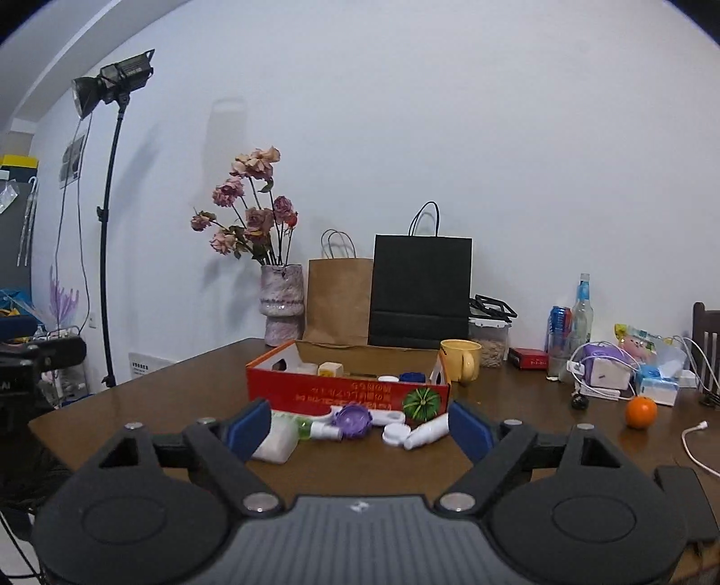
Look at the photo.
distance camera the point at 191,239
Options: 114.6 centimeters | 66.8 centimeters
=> 114.6 centimeters
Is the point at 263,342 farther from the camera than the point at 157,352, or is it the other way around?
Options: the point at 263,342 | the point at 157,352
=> the point at 157,352
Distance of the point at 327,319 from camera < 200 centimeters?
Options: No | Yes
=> Yes
